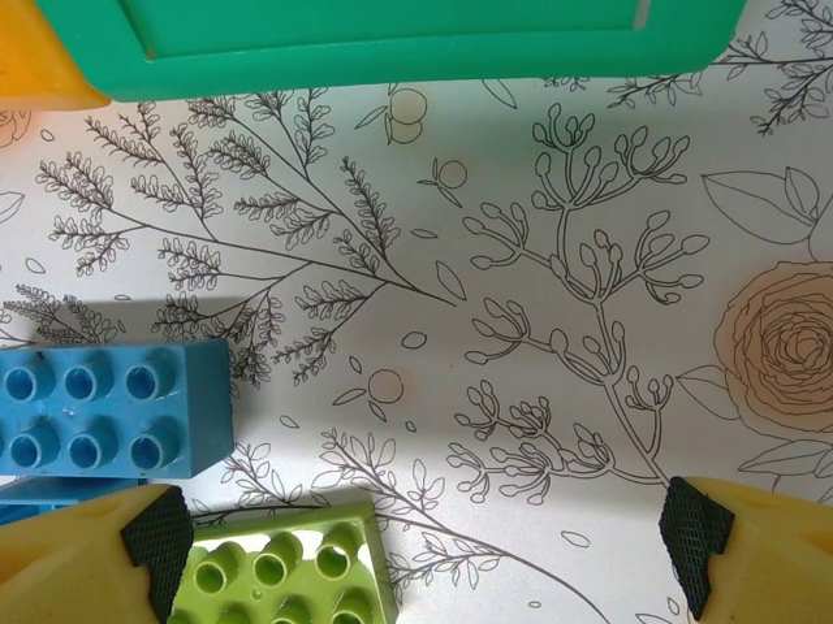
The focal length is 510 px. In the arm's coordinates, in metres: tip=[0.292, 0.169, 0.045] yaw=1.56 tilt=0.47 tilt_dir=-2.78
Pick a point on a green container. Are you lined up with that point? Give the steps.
Green container: pixel (139, 48)
Going straight down, the gripper lands at: (449, 455)
Offset right in the image ≈ -0.052 m
Offset up in the image ≈ 0.085 m
Image right, in the arm's axes = (cos(yaw), sin(yaw)) = (cos(1.56), sin(1.56)) = (0.011, 1.000)
Image up, in the arm's axes = (-sin(yaw), cos(yaw)) = (-1.000, 0.011)
Move = offset right · image right + offset up · image up = -0.052 · (0.011, 1.000) + 0.085 · (-1.000, 0.011) = (-0.086, -0.051) m
Target = tip + move = (0.292, 0.169) + (-0.086, -0.051) = (0.206, 0.118) m
Length of the move = √((-0.086)² + (-0.051)²) = 0.100 m
Lined up (within 0.02 m)? 0.100 ≥ 0.02, so no
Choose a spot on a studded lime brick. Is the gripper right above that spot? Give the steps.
Studded lime brick: pixel (310, 566)
Going straight down, the gripper lands at: (449, 455)
Offset right in the image ≈ -0.033 m
Offset up in the image ≈ -0.026 m
Image right, in the arm's axes = (cos(yaw), sin(yaw)) = (cos(1.56), sin(1.56)) = (0.011, 1.000)
Image up, in the arm's axes = (-sin(yaw), cos(yaw)) = (-1.000, 0.011)
Move = offset right · image right + offset up · image up = -0.033 · (0.011, 1.000) + (-0.026) · (-1.000, 0.011) = (0.026, -0.033) m
Target = tip + move = (0.292, 0.169) + (0.026, -0.033) = (0.318, 0.136) m
Length of the move = √(0.026² + (-0.033)²) = 0.042 m
Lined up (within 0.02 m)? 0.042 ≥ 0.02, so no
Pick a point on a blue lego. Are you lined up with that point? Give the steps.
Blue lego: pixel (128, 412)
Going straight down, the gripper lands at: (449, 455)
Offset right in the image ≈ -0.073 m
Offset up in the image ≈ 0.012 m
Image right, in the arm's axes = (cos(yaw), sin(yaw)) = (cos(1.56), sin(1.56)) = (0.011, 1.000)
Image up, in the arm's axes = (-sin(yaw), cos(yaw)) = (-1.000, 0.011)
Move = offset right · image right + offset up · image up = -0.073 · (0.011, 1.000) + 0.012 · (-1.000, 0.011) = (-0.013, -0.073) m
Target = tip + move = (0.292, 0.169) + (-0.013, -0.073) = (0.279, 0.096) m
Length of the move = √((-0.013)² + (-0.073)²) = 0.074 m
Lined up (within 0.02 m)? 0.074 ≥ 0.02, so no
